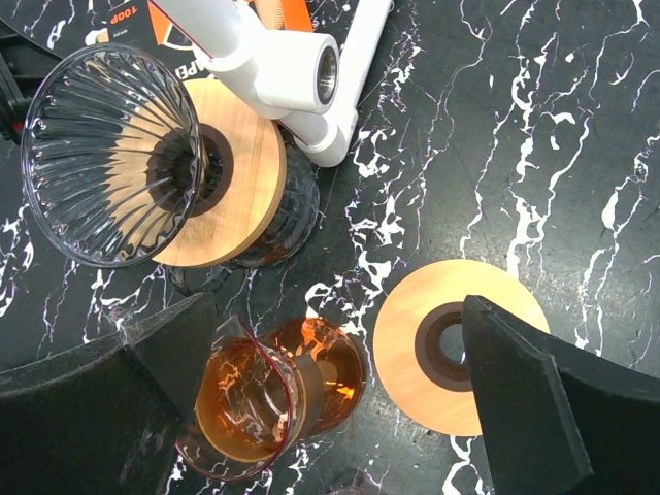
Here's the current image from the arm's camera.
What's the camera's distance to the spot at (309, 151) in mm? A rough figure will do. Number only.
327
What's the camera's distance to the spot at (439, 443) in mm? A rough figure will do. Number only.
320
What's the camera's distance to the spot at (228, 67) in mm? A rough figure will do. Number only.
206
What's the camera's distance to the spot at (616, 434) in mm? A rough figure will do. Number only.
59
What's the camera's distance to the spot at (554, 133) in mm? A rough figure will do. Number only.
325
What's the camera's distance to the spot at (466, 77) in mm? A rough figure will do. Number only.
349
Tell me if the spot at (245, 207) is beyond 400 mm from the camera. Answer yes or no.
No.
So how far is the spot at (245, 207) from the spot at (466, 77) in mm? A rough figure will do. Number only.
209
